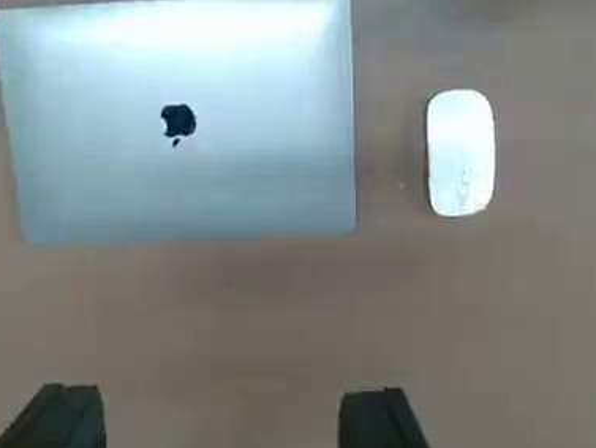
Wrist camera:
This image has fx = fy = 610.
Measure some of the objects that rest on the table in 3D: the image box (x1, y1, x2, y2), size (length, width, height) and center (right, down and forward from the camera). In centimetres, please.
white computer mouse: [425, 89, 496, 217], [11.1, 6.0, 1.5], [14.4, -6.2, 54.9] cm

